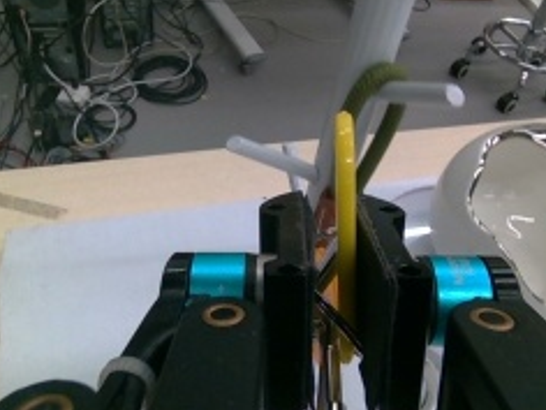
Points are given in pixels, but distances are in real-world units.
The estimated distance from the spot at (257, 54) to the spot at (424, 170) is 1.23 m.
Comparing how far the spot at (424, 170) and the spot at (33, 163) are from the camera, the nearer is the spot at (424, 170).
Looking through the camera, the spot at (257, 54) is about 1.60 m away.
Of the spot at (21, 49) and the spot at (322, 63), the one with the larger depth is the spot at (322, 63).
